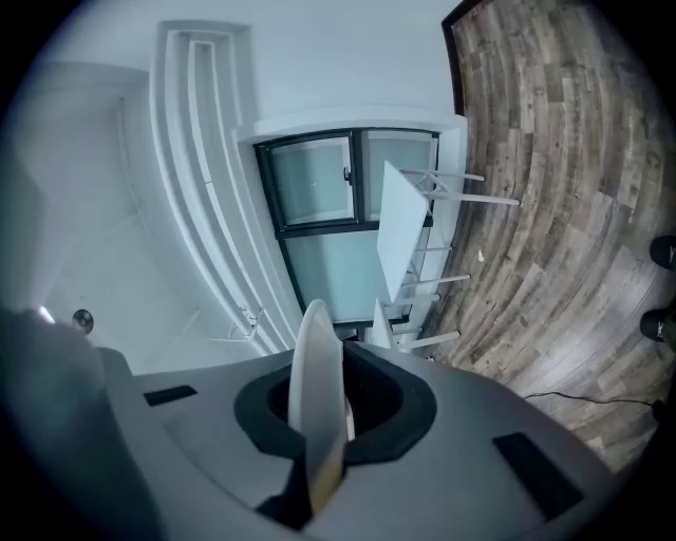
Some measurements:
Where along the depth axis is the point at (228, 227), counting from the camera?
roughly 114.7 centimeters

Find the depth of the point at (406, 301).
roughly 165.4 centimeters

How far away from the viewer does the point at (450, 183) sit?
roughly 113.0 centimeters

Need depth of the point at (447, 145) from the camera.
roughly 100.6 centimeters

Tell me the distance between the camera and the point at (442, 169).
roughly 117.5 centimeters

What's the distance from my viewpoint to the point at (413, 267)?
roughly 125.1 centimeters

